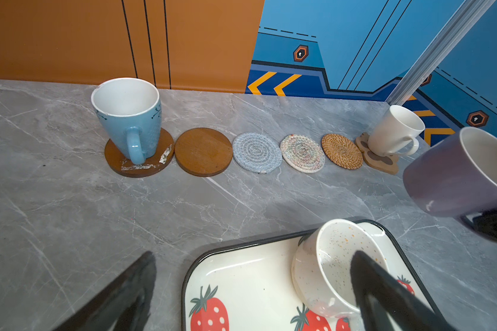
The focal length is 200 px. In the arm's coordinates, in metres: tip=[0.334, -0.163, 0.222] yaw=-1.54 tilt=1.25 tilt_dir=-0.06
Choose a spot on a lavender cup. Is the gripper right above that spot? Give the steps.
Lavender cup: pixel (466, 172)
Spot straight below the gripper: (208, 321)
Offset right in the picture ~ 0.242 m
Offset up in the picture ~ 0.101 m
Picture right, in the arm's axes = (cos(yaw), sin(yaw)) = (cos(-1.54), sin(-1.54)) = (0.031, -1.000)
Picture up, in the arm's axes = (-sin(yaw), cos(yaw)) = (1.000, 0.031)
Move = offset right * picture right + offset up * picture up = 0.242 * (0.031, -1.000) + 0.101 * (1.000, 0.031) = (0.109, -0.239) m
Target = tip + move = (0.334, -0.163) + (0.109, -0.239) = (0.443, -0.402) m
Distance to move = sqrt(0.109**2 + (-0.239)**2) = 0.263 m
Lined up (within 0.02 m)? 0.263 >= 0.02, so no
